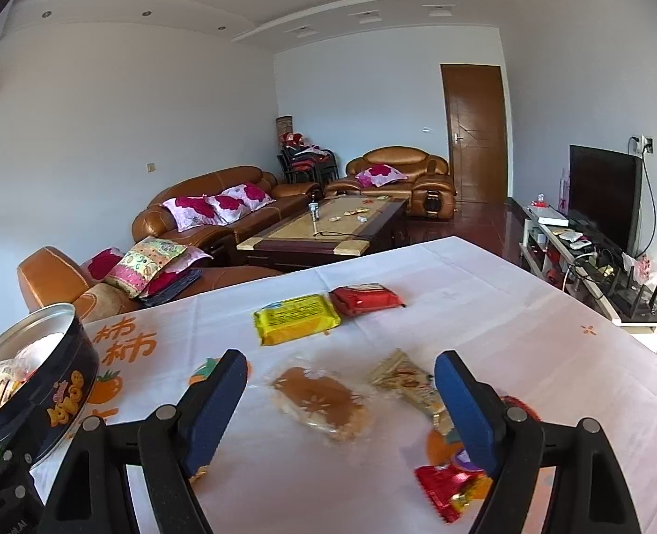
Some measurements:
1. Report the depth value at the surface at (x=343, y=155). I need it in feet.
Maybe 13.5 ft.
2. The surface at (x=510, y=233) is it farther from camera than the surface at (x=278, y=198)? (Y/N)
N
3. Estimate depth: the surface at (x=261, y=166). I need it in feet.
It's 12.8 ft away.
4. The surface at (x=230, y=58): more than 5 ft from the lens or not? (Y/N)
Y
